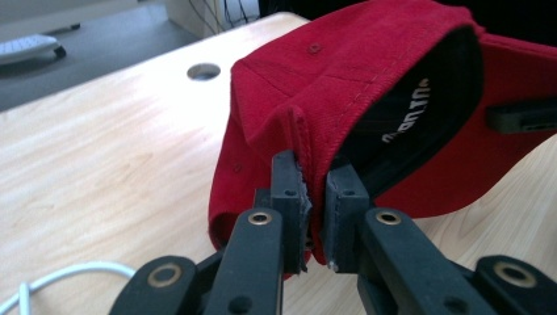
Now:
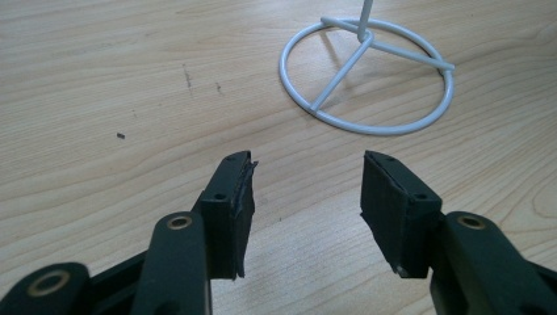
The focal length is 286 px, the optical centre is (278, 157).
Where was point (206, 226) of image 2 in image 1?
on the gripper
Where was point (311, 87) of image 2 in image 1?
out of view
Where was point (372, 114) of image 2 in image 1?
out of view
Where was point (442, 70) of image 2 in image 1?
out of view
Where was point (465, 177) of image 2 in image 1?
out of view
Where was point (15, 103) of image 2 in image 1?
out of view
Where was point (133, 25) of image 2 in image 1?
out of view
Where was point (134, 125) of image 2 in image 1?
out of view
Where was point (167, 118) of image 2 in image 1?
out of view
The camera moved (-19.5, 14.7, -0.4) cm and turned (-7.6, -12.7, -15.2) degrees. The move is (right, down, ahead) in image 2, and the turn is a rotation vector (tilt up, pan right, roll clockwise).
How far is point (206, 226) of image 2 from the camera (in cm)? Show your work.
Match in image 1: it moves with the camera, so can't triangulate
Depth by eye ~ 7.3 cm
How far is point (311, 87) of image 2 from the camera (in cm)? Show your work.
Match in image 1: out of view, so can't triangulate
Depth by eye ~ 22.2 cm
